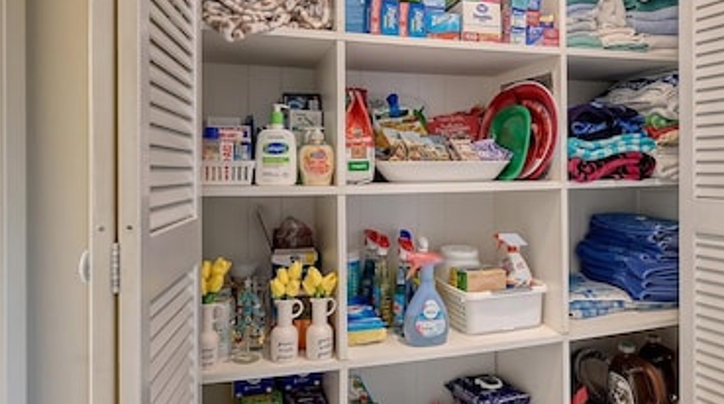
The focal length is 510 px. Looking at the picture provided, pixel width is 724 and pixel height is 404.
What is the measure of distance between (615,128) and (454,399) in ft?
3.24

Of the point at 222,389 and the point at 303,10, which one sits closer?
the point at 303,10

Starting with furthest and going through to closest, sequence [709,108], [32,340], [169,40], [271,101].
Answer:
1. [271,101]
2. [709,108]
3. [32,340]
4. [169,40]

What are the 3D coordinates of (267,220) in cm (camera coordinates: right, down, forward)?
(-26, 5, 153)

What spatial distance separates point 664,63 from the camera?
141 centimetres

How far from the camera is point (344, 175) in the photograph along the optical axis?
1.23 metres

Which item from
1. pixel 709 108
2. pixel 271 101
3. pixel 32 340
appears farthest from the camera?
pixel 271 101

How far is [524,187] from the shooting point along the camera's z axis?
130cm

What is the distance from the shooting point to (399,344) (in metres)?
1.34

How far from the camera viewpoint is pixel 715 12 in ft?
3.90

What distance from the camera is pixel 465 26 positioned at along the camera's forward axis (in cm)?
130

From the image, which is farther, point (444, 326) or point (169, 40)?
point (444, 326)

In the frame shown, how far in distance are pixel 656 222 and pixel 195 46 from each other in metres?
1.39

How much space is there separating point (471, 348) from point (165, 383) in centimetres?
75

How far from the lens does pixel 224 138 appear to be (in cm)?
122

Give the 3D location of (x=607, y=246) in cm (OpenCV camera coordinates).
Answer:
(81, 14, 161)

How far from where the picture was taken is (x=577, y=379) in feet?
5.50

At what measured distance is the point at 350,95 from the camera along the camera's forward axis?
138cm

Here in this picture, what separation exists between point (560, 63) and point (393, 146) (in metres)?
0.50

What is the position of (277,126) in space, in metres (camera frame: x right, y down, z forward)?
(-0.19, -0.18, 1.24)

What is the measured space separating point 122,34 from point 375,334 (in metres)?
0.94

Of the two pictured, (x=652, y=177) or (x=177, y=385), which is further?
(x=652, y=177)

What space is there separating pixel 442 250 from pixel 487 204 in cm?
29
